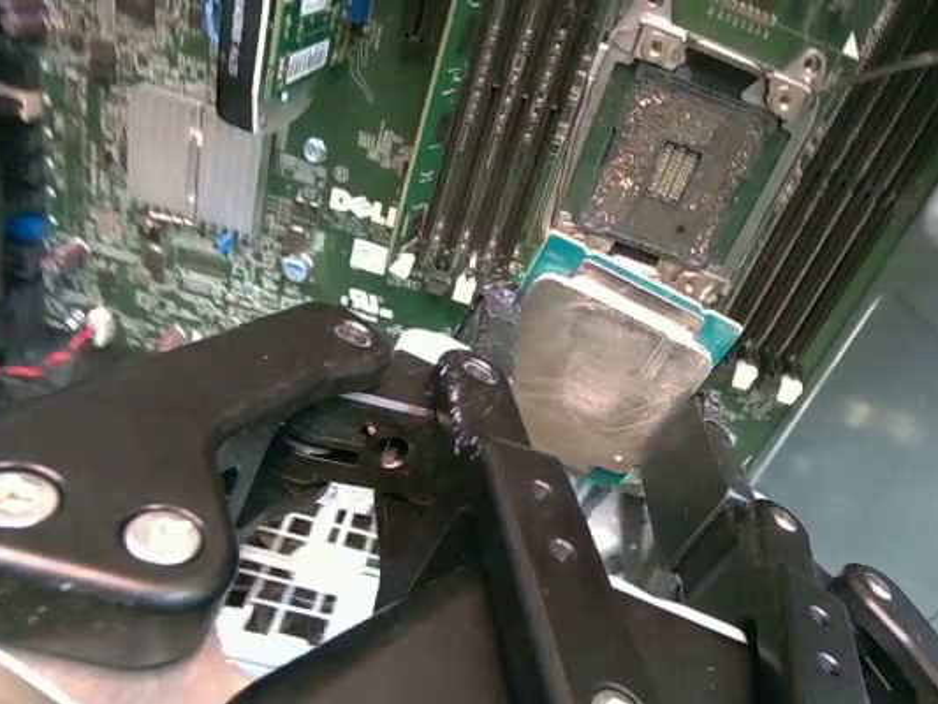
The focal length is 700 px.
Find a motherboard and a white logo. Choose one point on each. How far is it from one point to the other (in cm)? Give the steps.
Motherboard: pixel (641, 198), depth ~ 24.8 cm
White logo: pixel (344, 201), depth ~ 25.4 cm
Gap across the image ~ 10.7 cm
Depth gap = 25.4 - 24.8 = 0.6 cm
Straight-line distance = sqrt(gap across the image**2 + depth gap**2) = sqrt(10.7**2 + 0.6**2) = 10.7 cm
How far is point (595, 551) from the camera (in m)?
0.081
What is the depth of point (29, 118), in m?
0.234
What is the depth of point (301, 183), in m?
0.250
